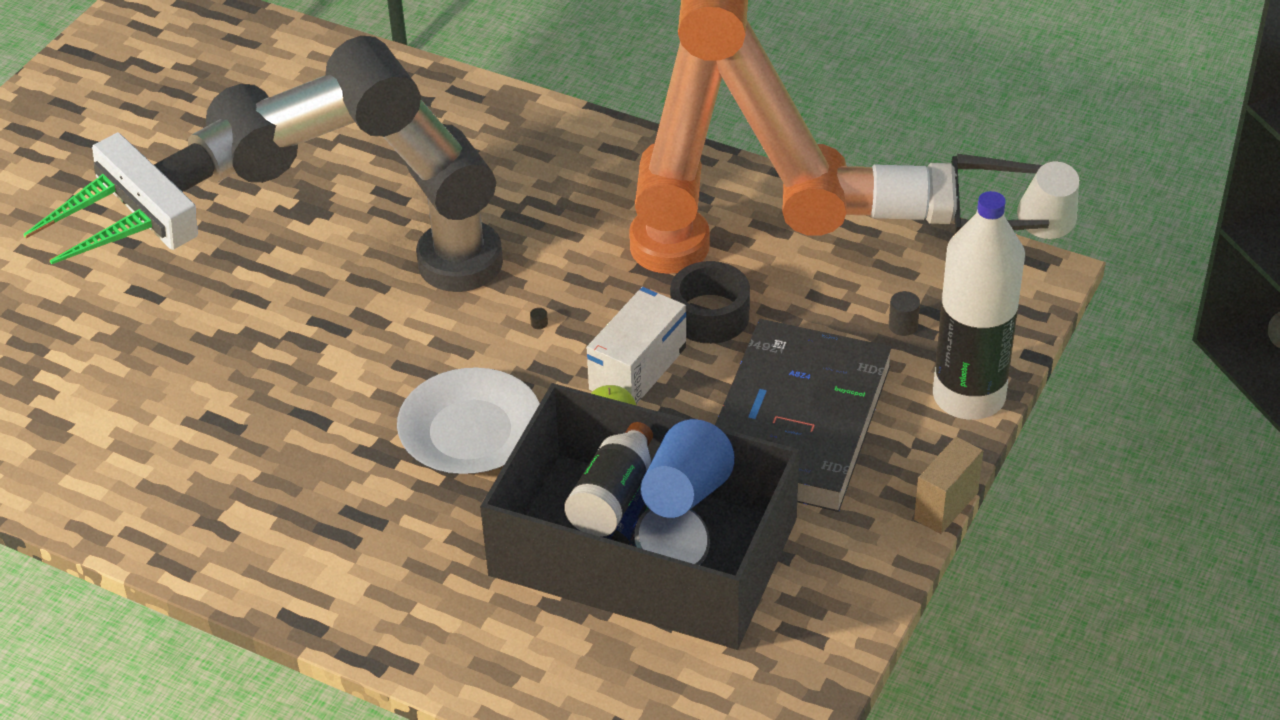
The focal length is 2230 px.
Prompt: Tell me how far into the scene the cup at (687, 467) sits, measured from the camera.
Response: 242cm

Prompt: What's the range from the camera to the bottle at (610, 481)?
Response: 243cm

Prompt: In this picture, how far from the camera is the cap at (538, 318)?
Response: 279cm

